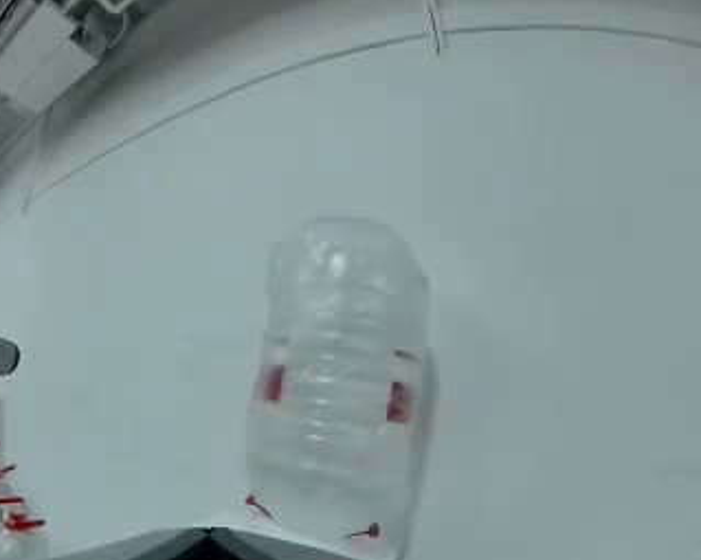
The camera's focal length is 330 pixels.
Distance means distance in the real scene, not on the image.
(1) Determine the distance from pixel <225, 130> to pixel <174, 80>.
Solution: 65.2 cm
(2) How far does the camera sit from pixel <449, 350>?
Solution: 67.4 cm
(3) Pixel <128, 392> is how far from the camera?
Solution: 82.1 cm
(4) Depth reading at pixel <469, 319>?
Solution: 68.9 cm
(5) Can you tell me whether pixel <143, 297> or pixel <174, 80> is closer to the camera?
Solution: Pixel <143, 297>
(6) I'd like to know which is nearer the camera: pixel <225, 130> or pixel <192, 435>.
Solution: Pixel <192, 435>
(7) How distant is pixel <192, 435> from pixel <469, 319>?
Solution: 69.1 cm
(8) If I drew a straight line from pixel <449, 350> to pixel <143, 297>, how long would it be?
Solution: 89.3 cm
